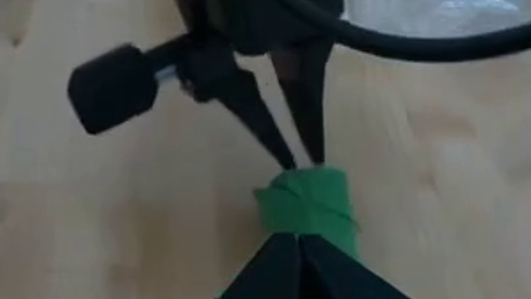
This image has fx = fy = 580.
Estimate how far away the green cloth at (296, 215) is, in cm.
28.4
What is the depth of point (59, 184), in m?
0.32
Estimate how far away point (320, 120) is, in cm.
30.2
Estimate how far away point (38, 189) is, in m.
0.32
